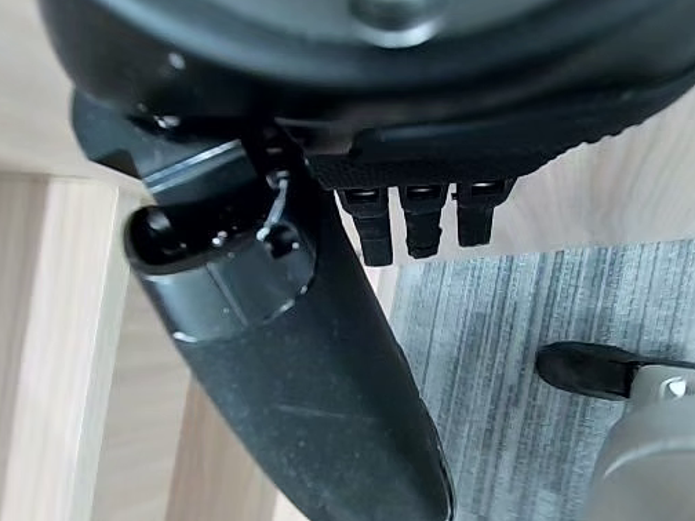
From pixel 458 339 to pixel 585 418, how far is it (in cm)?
19.6

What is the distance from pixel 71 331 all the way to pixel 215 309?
1.005 ft

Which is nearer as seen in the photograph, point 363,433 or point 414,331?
point 363,433

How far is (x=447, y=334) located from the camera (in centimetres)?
63.0

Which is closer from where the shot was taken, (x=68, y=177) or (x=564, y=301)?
(x=68, y=177)

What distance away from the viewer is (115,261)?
305mm

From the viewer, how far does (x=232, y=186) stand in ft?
0.216

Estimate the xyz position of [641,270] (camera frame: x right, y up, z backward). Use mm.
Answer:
(379, -13, -517)

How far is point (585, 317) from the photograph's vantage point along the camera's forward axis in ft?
1.775

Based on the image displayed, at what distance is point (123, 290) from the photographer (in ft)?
1.026

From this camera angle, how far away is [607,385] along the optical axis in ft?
1.617

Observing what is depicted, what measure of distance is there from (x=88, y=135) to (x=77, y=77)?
1.2 centimetres

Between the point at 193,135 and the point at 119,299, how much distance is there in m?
0.288

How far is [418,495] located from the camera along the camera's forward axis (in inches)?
3.61

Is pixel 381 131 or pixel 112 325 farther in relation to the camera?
pixel 112 325

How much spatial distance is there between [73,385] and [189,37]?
33.4 cm

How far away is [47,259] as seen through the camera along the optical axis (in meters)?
0.330

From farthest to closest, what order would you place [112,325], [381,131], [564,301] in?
[564,301] → [112,325] → [381,131]

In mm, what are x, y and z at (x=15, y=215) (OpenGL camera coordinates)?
(-260, 34, -350)

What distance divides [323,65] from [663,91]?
1.85 inches

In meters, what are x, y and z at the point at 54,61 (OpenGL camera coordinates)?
(-0.094, 0.064, -0.146)

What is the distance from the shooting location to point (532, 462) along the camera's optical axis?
0.552 m

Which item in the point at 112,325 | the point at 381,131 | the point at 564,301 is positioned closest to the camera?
the point at 381,131
